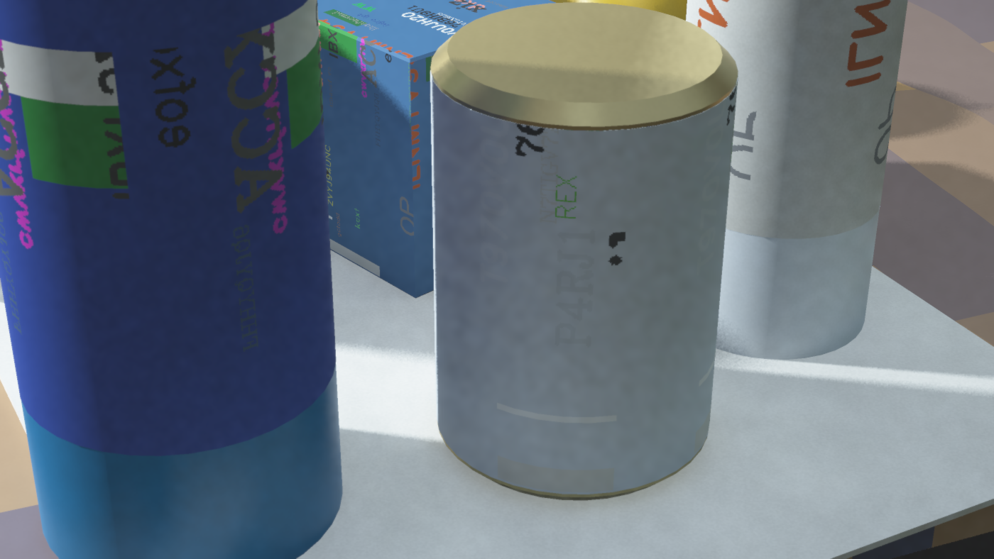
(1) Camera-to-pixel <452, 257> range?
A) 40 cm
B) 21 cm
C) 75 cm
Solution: A)
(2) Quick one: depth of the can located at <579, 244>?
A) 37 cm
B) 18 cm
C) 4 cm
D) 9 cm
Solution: A)
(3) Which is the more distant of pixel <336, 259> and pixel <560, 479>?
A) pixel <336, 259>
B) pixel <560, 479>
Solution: A)
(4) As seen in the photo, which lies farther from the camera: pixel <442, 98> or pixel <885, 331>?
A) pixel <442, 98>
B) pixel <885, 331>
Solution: B)
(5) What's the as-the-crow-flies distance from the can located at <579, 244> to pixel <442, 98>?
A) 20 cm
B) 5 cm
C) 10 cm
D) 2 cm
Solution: B)
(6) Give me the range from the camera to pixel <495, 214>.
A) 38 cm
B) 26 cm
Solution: A)
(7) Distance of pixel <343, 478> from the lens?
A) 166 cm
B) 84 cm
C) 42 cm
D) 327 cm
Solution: C)
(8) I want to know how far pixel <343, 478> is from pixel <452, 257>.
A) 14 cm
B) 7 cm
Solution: B)
